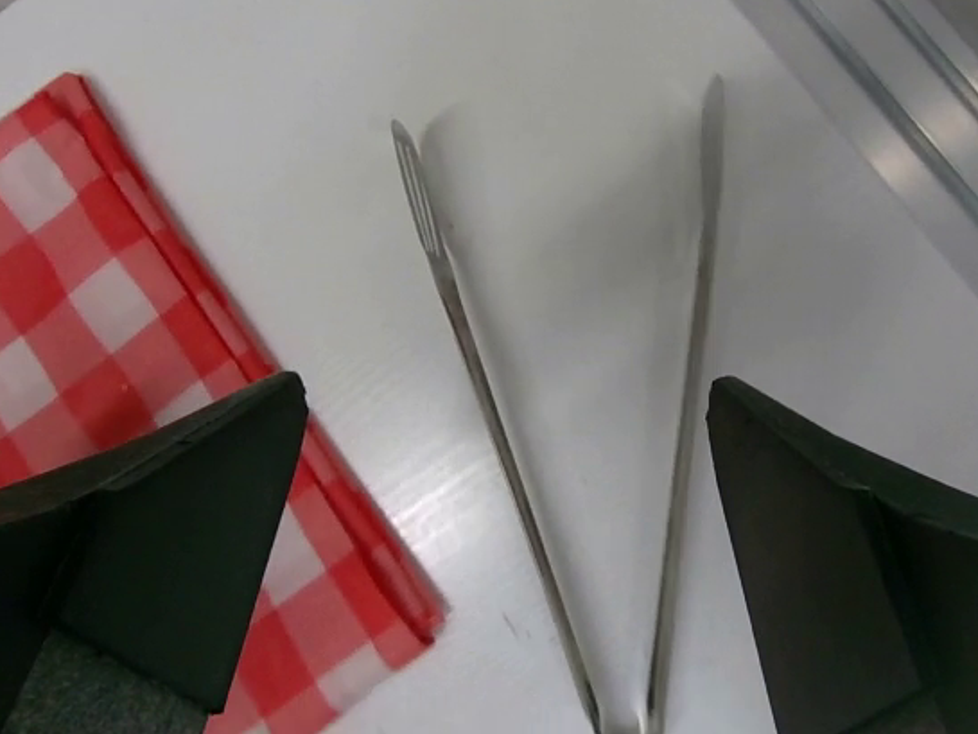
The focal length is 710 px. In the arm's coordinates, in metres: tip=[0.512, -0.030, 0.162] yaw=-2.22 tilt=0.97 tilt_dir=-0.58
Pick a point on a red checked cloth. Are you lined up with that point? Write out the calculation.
Red checked cloth: at (90, 332)
Going straight down, the gripper lands at: (555, 381)
Error right in the picture ≈ -0.196 m
Error up in the picture ≈ 0.020 m
Picture right, in the arm's axes = (cos(yaw), sin(yaw)) = (cos(-2.22), sin(-2.22)) = (-0.605, -0.797)
Picture up, in the arm's axes = (-sin(yaw), cos(yaw)) = (0.797, -0.605)
Move = error right × picture right + error up × picture up = -0.196 × (-0.605, -0.797) + 0.020 × (0.797, -0.605) = (0.135, 0.144) m
New position = tip + move = (0.512, -0.030) + (0.135, 0.144) = (0.647, 0.114) m
Length of the move = √(0.135² + 0.144²) = 0.197 m
Lined up (within 0.02 m)? 0.197 ≥ 0.02, so no
